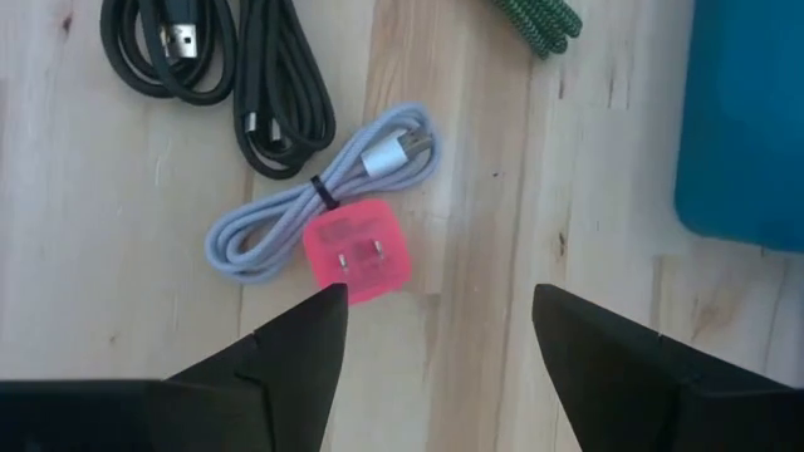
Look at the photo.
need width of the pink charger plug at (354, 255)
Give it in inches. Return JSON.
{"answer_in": 1.3}
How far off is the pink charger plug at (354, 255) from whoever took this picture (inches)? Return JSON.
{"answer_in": 5.6}
